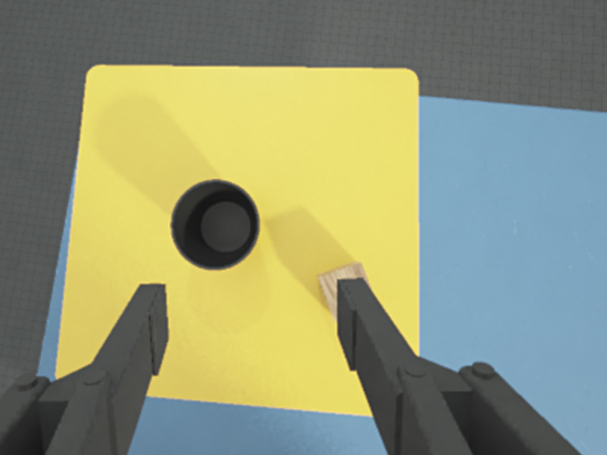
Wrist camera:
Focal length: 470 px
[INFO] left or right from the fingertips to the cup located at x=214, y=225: Left
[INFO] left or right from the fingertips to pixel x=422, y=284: Right
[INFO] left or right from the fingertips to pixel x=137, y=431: Left
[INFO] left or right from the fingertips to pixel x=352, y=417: Right
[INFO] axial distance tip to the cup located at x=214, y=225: 36.0 cm
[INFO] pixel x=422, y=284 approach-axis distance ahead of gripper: 32.1 cm
